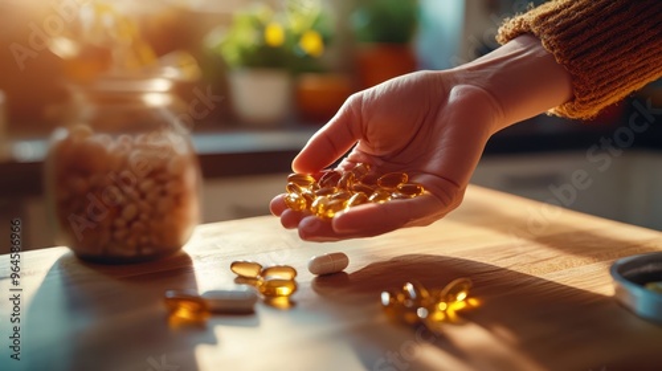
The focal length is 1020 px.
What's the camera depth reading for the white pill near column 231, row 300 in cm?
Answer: 39.6
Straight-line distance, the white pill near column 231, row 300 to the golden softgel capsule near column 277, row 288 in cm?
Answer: 2.5
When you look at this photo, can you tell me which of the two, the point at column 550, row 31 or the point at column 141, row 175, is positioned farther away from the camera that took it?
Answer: point at column 550, row 31
